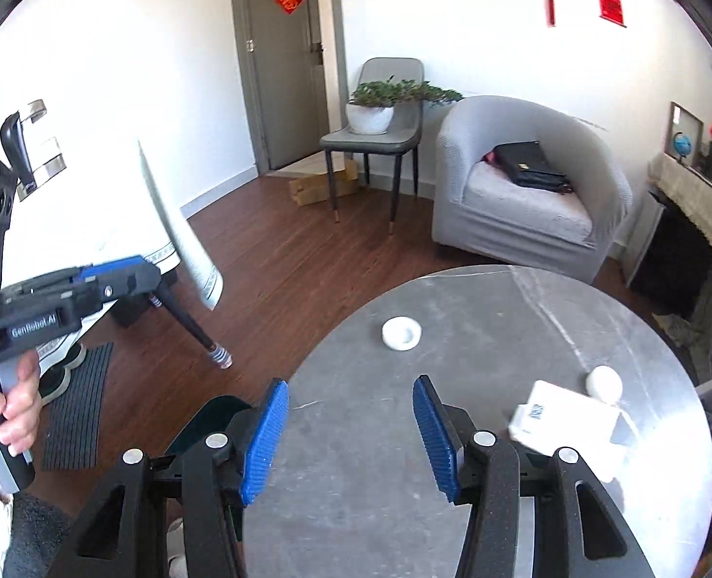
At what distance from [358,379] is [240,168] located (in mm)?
2236

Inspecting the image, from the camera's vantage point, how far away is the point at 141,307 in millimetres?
1042

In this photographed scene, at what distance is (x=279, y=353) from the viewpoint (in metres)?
0.89

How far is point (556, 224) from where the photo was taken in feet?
2.64

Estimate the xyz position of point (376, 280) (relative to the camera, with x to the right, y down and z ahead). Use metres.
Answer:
(0.079, -0.032, 1.127)

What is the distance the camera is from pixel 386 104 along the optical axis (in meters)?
1.05

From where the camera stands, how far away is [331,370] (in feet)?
0.78

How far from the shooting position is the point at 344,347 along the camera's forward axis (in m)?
0.26

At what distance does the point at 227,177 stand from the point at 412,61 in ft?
4.93

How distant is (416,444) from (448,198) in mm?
919

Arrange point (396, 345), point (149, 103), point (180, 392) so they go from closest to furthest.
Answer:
point (396, 345) → point (180, 392) → point (149, 103)

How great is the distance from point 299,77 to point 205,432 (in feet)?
8.53

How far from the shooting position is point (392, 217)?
132.1 centimetres

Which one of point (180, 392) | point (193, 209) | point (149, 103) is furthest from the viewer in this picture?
point (193, 209)

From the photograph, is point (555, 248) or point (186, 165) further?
point (186, 165)

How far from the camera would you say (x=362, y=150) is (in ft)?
3.84

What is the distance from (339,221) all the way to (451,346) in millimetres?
1311

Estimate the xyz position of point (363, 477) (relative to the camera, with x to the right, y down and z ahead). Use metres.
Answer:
(0.005, 0.125, 0.170)

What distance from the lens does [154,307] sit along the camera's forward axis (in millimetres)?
1086

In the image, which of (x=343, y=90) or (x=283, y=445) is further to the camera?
(x=343, y=90)

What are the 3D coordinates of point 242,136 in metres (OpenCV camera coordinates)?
(-0.840, -1.158, 1.922)

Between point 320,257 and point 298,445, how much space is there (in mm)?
1104

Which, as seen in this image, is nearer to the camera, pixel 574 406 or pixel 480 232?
pixel 574 406
